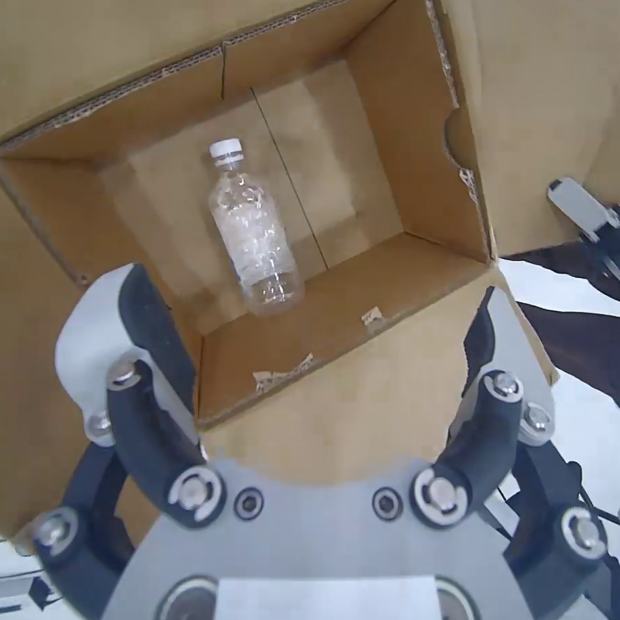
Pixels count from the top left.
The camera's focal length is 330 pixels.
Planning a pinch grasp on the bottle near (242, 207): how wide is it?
6.1 cm, roughly.
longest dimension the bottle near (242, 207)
It comes to about 18.0 cm.
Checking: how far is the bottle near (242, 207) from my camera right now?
The depth is 32.2 cm.
